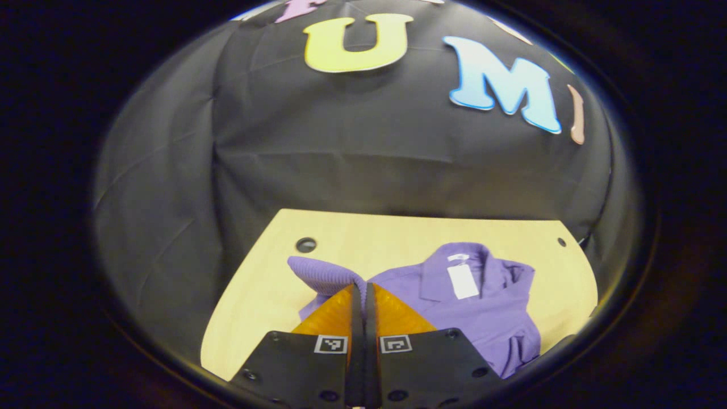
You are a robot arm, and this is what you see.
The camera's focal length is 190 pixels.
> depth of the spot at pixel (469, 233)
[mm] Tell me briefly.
About 465 millimetres.
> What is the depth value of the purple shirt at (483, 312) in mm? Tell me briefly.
Somewhere near 238 millimetres.
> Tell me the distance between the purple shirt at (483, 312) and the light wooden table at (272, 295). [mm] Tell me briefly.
Around 428 millimetres.
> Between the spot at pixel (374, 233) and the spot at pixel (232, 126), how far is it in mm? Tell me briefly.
About 704 millimetres apart.
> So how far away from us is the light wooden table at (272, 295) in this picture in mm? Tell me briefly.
It's about 313 millimetres away.
